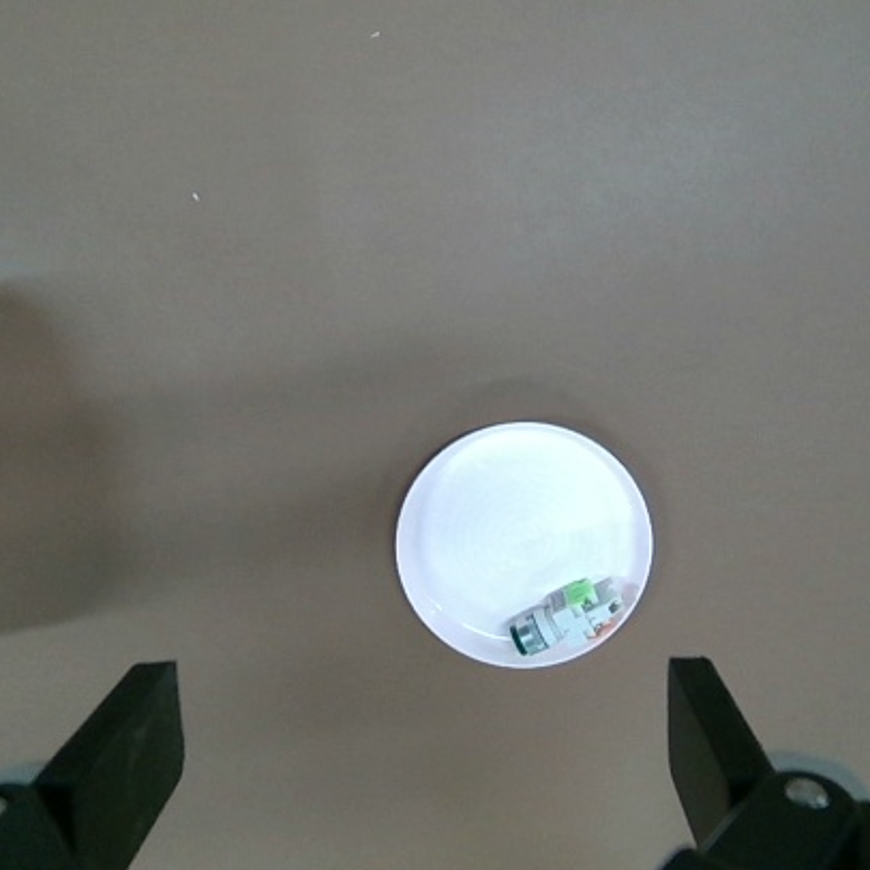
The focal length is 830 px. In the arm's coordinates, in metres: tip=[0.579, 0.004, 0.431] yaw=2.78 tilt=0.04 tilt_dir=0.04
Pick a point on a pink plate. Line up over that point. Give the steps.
Pink plate: at (506, 521)
Spot straight below the gripper: (477, 377)
Gap right in the picture ≈ 0.020 m
Gap up in the picture ≈ -0.106 m
Picture right, in the arm's axes = (cos(yaw), sin(yaw)) = (cos(2.78), sin(2.78)) = (-0.935, 0.354)
Picture up, in the arm's axes = (-sin(yaw), cos(yaw)) = (-0.354, -0.935)
Move = gap right · picture right + gap up · picture up = 0.020 · (-0.935, 0.354) + (-0.106) · (-0.354, -0.935) = (0.019, 0.106) m
New position = tip + move = (0.579, 0.004) + (0.019, 0.106) = (0.598, 0.110) m
Length of the move = √(0.019² + 0.106²) = 0.108 m
Lined up before moving (within 0.02 m)? 0.108 ≥ 0.02, so no
